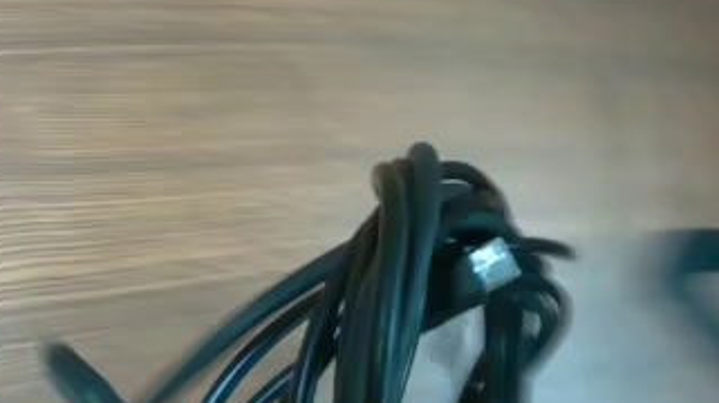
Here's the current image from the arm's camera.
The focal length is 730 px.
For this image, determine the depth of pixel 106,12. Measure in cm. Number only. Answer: 32.6
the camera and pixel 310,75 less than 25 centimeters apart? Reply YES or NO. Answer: NO.
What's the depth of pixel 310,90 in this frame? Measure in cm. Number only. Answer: 36.5
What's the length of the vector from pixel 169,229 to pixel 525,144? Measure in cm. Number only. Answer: 21.0
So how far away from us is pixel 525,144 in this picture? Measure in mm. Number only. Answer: 421
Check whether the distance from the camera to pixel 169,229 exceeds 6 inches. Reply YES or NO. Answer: YES.
